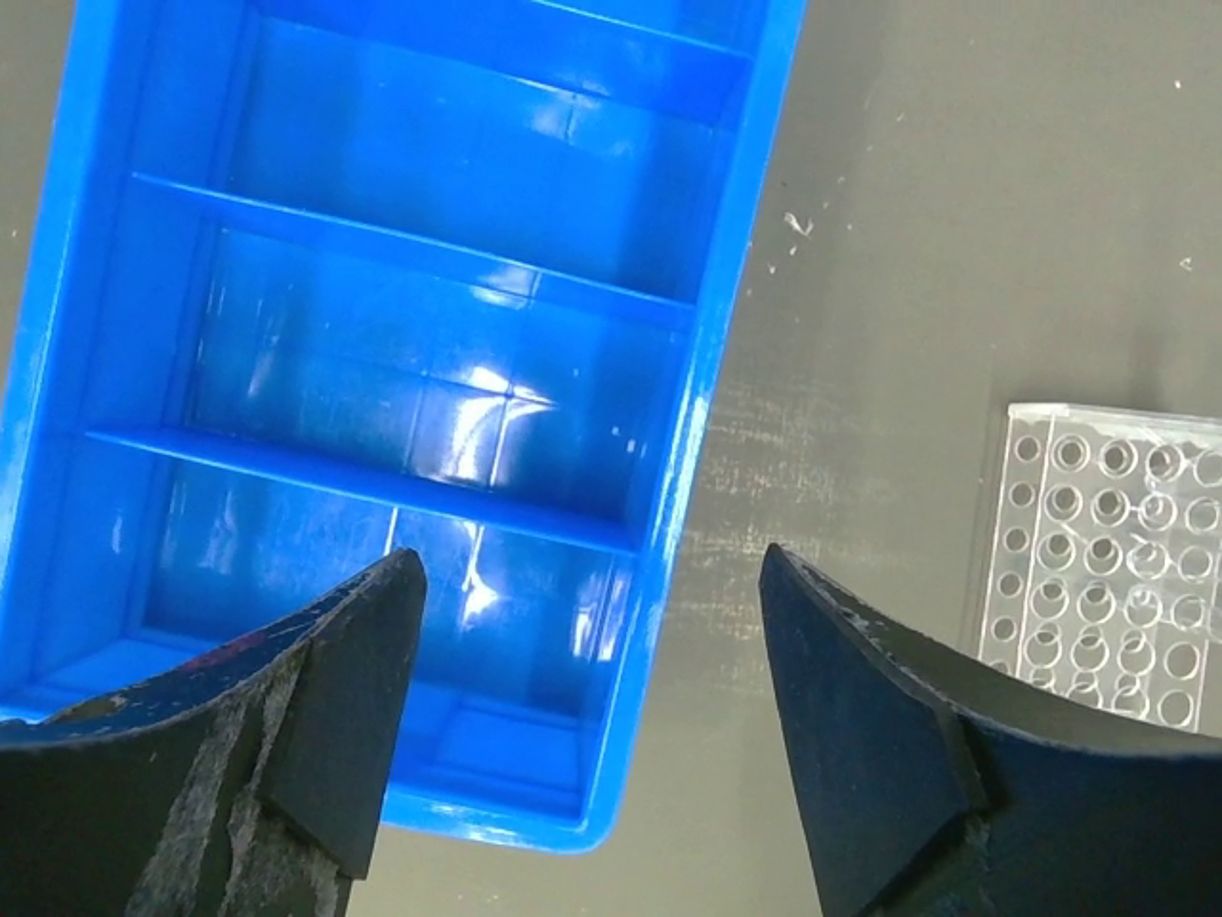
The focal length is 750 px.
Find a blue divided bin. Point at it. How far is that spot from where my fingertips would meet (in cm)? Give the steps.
Where the fingertips would meet: at (592, 566), depth ≈ 14.9 cm
Blue divided bin: at (382, 384), depth ≈ 29.7 cm
Forward = object depth − fingertip depth = 29.7 − 14.9 = 14.8 cm
Right of the fingertips ≈ -8.7 cm
Down from the fingertips ≈ -5.2 cm
Distance = √(forward² + right² + down²) = √(14.8² + (-8.7)² + (-5.2)²) = 17.9 cm
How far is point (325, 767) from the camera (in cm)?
9.5
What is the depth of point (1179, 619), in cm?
32.2
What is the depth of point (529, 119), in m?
0.294
